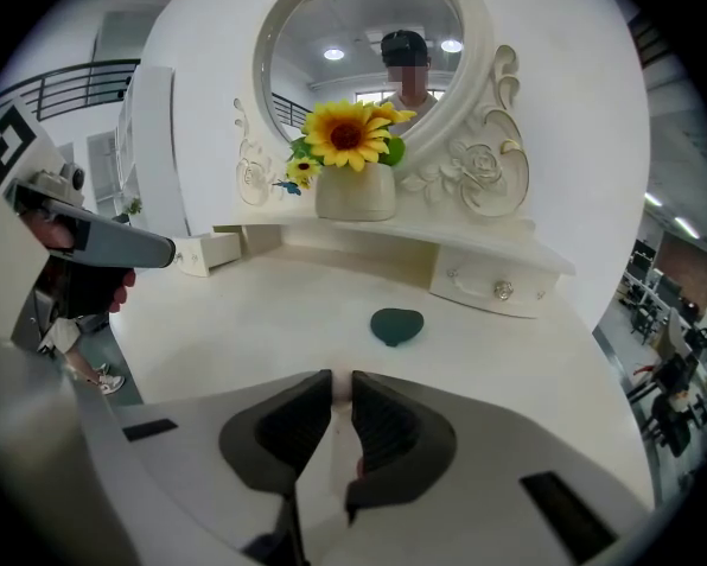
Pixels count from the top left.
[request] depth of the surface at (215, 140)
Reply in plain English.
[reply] About 47.6 centimetres from the camera.
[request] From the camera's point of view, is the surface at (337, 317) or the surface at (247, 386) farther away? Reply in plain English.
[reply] The farther one is the surface at (337, 317).
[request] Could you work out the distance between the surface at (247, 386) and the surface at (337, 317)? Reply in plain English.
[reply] Around 11.8 centimetres.
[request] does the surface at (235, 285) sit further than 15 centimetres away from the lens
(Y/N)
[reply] Y
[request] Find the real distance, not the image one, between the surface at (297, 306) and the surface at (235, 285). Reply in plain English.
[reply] My estimate is 13.3 centimetres.
